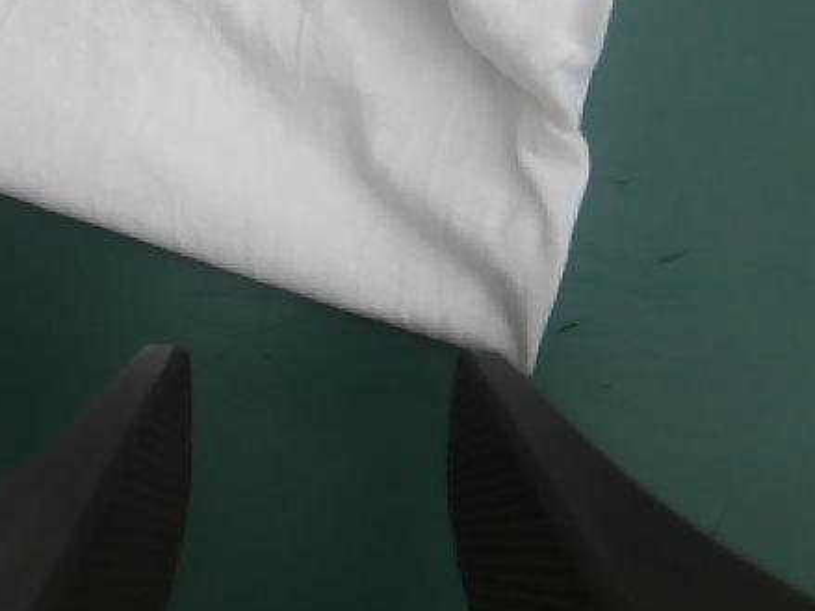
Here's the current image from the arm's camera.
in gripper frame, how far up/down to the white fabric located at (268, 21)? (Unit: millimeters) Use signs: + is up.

24

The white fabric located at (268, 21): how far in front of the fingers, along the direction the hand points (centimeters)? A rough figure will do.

14

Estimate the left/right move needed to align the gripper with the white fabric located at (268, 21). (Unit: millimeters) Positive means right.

-13

